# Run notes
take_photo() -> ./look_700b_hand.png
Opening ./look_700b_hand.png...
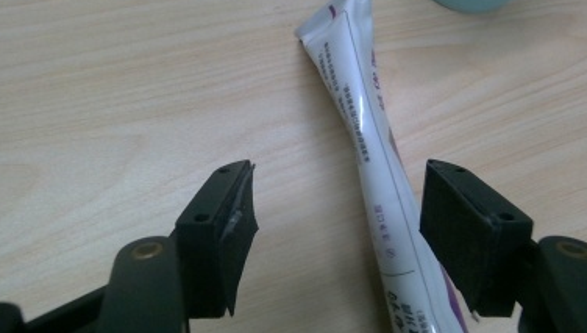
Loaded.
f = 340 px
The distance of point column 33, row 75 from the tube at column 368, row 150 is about 14.8 centimetres.
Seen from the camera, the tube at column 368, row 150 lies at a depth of 12.6 centimetres.
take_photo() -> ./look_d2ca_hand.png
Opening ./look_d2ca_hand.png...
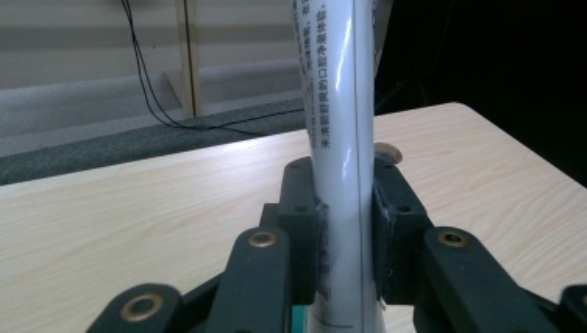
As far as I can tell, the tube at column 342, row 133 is 8.2 centimetres from the camera.
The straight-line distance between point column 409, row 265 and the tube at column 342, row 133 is 3.5 centimetres.
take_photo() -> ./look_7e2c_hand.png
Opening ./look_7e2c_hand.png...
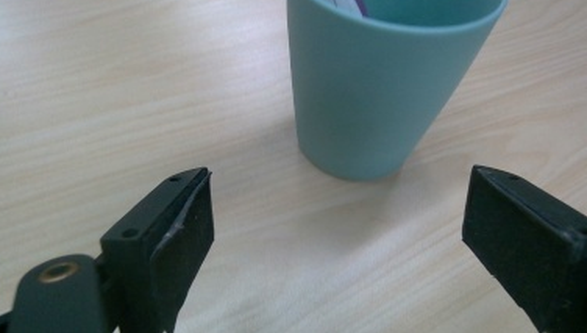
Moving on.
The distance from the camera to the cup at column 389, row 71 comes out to 11.9 centimetres.
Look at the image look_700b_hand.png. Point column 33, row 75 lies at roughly 15.1 centimetres from the camera.
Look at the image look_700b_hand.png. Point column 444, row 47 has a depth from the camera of 17.8 centimetres.
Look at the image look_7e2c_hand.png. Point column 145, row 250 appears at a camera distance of 6.5 centimetres.
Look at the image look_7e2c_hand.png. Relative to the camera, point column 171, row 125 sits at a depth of 21.2 centimetres.
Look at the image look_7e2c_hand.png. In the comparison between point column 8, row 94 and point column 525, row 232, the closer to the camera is point column 525, row 232.
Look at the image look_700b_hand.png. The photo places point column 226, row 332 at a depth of 14.2 centimetres.
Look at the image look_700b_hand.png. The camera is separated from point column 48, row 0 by 15.8 centimetres.
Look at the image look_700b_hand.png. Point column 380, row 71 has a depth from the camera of 17.1 centimetres.
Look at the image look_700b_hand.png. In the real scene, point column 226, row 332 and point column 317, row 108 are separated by 10.7 centimetres, point to point.
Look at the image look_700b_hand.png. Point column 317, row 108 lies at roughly 16.3 centimetres from the camera.
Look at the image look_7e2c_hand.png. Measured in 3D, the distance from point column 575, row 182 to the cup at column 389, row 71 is 16.5 centimetres.
